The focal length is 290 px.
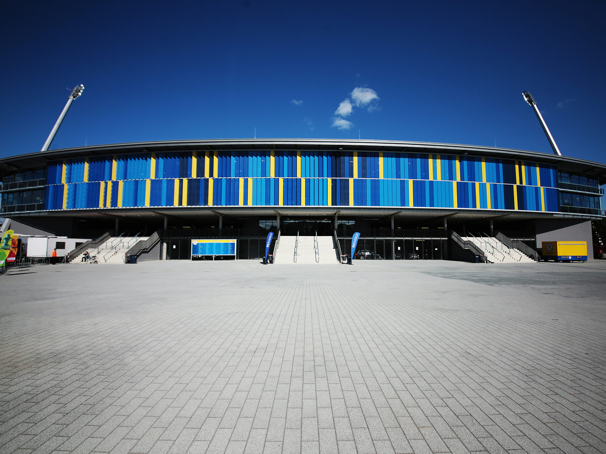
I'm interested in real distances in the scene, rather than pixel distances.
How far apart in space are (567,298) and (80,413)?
1314 cm

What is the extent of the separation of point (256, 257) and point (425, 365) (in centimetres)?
3676

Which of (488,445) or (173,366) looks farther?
(173,366)

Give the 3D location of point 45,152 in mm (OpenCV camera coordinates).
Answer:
(-35280, -10313, 40930)

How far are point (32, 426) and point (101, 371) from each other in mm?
1323

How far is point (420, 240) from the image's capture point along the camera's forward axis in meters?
38.9

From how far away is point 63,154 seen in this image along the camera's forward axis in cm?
4084

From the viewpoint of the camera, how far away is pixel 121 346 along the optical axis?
5.27 metres

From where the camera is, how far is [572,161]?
40.0m

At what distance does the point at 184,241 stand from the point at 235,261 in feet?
29.3

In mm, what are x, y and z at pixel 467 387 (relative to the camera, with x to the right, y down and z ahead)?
(2103, 2041, 3611)

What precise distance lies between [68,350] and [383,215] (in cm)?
3885

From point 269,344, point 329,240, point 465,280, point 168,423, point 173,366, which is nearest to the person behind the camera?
point 168,423

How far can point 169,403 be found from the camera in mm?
3340

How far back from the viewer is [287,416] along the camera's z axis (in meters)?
3.04

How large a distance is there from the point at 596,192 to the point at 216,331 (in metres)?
63.5

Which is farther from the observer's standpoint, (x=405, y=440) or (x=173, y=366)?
(x=173, y=366)

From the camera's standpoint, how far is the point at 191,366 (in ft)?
14.3

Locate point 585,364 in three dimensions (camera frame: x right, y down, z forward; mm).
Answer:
(4269, 2070, 4212)

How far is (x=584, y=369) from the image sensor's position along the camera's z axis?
13.3 ft

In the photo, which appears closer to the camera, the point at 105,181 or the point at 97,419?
the point at 97,419

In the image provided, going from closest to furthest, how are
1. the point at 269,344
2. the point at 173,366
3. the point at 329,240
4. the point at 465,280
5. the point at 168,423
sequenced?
the point at 168,423
the point at 173,366
the point at 269,344
the point at 465,280
the point at 329,240

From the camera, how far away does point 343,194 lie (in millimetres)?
37052
